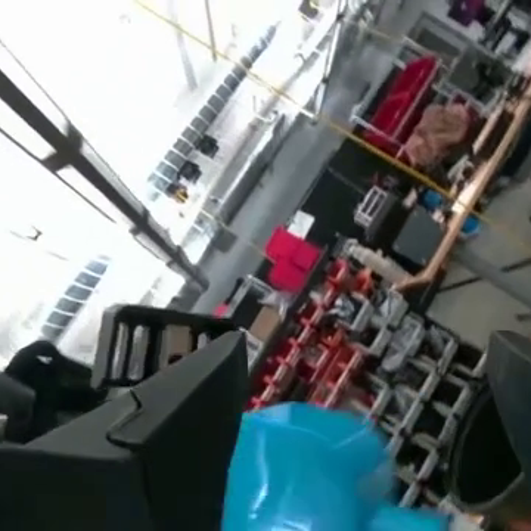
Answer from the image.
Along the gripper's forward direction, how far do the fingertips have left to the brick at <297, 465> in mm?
roughly 9 mm
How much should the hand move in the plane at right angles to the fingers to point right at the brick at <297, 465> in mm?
17 mm left, 42 mm down
